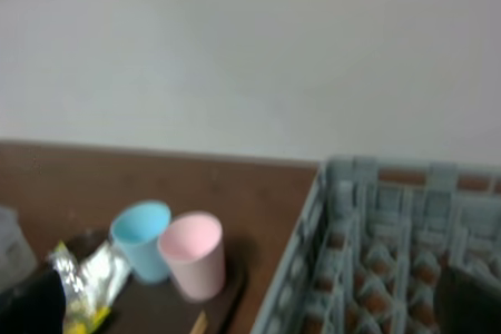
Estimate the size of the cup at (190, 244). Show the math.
Actual size ≈ 10.7 cm
Opposite edges: (188, 213), (194, 301)
Apparent size = √((194 − 188)² + (301 − 213)²) = 88 px
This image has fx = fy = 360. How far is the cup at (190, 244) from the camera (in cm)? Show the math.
Distance from the camera = focal length × actual size / apparent size = 360 × 10.7 / 88 = 43.8 cm
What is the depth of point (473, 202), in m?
0.450
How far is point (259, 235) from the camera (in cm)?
53.3
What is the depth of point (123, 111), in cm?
77.5
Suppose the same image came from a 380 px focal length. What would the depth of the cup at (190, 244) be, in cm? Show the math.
Distance from the camera = focal length × actual size / apparent size = 380 × 10.7 / 88 = 46.2 cm
